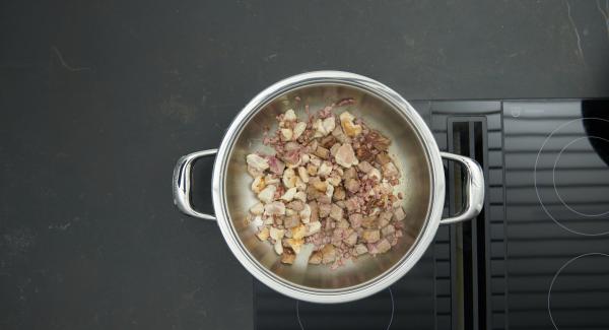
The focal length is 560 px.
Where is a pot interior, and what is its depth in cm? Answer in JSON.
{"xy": [398, 149], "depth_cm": 67.4}
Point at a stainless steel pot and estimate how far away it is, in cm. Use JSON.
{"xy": [402, 150], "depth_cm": 66.8}
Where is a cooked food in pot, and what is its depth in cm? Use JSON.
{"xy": [326, 188], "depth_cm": 66.7}
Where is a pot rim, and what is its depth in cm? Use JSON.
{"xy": [370, 282], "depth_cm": 60.9}
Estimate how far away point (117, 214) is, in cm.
73.8
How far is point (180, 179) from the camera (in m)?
0.624
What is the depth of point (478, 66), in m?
0.726
